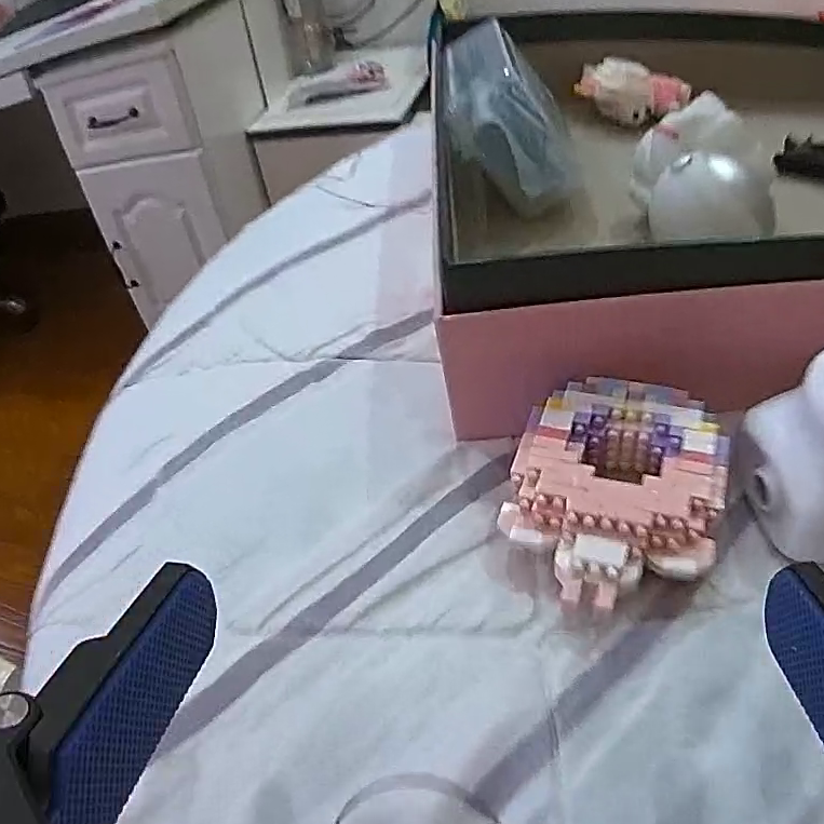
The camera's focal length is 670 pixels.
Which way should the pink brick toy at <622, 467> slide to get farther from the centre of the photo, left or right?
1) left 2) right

2) right

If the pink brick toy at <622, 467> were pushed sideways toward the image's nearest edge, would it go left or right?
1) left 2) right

2) right

